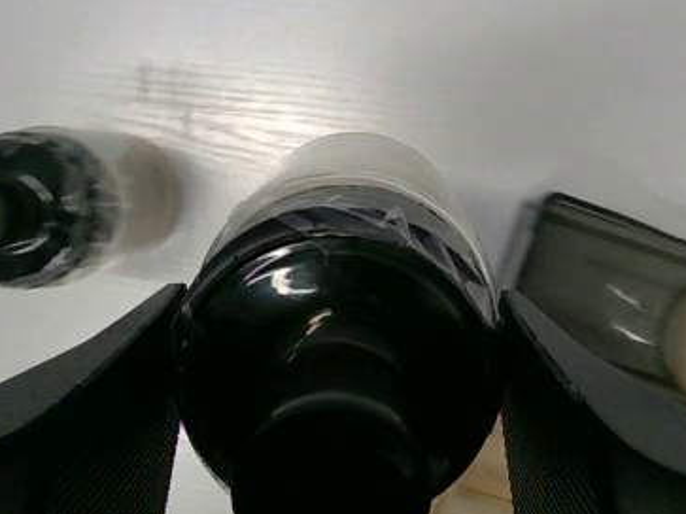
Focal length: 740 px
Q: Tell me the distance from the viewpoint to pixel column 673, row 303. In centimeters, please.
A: The depth is 36.0 cm.
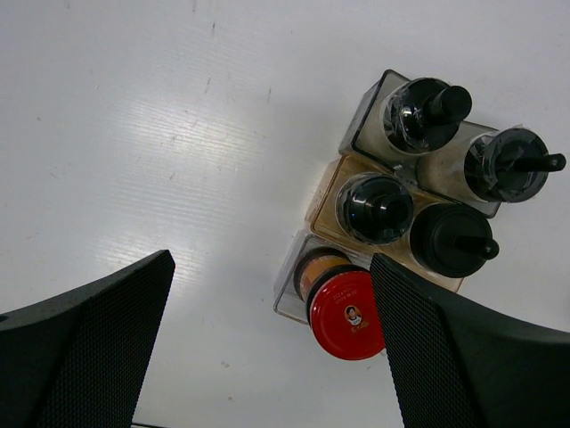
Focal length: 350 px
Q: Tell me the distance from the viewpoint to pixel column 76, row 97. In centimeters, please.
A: The depth is 34.3 cm.
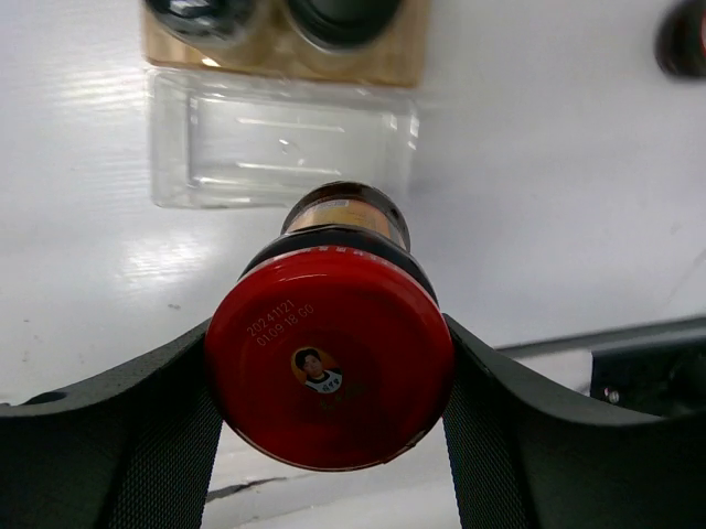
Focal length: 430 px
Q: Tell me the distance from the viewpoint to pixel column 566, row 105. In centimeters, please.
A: The depth is 32.9 cm.
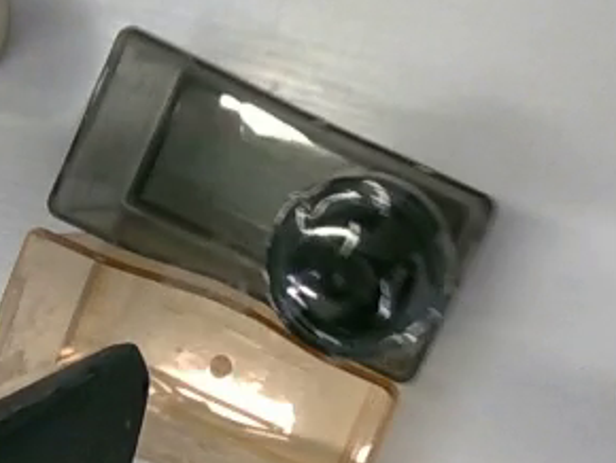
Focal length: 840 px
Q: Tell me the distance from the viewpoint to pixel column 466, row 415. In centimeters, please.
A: The depth is 38.1 cm.
